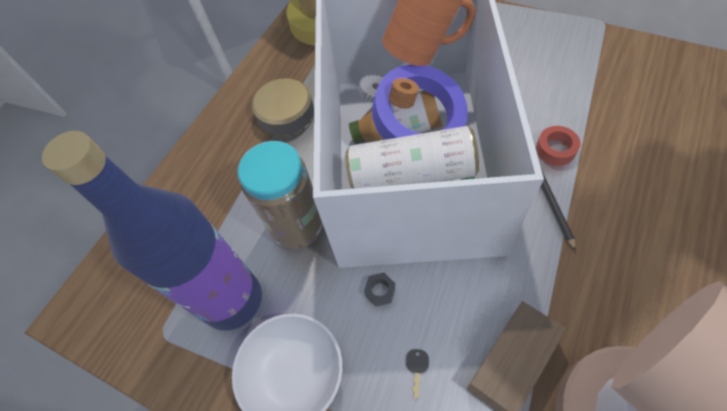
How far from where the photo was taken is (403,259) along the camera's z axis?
54.1 centimetres

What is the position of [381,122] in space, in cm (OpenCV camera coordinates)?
(2.1, -9.2, 51.3)

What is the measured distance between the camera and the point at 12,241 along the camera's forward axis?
53.11 inches

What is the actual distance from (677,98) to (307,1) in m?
0.55

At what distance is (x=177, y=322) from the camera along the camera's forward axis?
53.9cm

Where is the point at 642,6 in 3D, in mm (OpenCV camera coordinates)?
(492, -352, 812)

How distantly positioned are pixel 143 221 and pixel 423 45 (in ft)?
1.15

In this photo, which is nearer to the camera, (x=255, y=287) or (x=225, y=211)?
(x=255, y=287)

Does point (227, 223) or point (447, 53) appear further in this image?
point (447, 53)

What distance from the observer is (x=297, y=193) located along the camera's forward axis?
473mm

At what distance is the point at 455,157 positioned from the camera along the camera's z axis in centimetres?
45.7

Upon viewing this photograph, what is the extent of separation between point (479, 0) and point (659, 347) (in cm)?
43.2

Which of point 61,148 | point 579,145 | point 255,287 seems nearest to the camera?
point 61,148

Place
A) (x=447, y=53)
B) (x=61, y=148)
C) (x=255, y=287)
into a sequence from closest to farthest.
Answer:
(x=61, y=148)
(x=255, y=287)
(x=447, y=53)

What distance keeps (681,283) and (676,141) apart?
20.0 centimetres

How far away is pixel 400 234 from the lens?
1.573ft

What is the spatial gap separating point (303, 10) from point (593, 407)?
65.4cm

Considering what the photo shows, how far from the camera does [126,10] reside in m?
1.83

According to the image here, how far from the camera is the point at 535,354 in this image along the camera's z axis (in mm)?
452

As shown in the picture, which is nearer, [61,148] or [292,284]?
[61,148]

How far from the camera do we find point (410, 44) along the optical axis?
1.699ft

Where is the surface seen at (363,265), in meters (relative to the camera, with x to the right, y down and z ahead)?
(-0.001, 0.073, 0.552)

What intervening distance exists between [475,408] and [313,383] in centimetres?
16.9
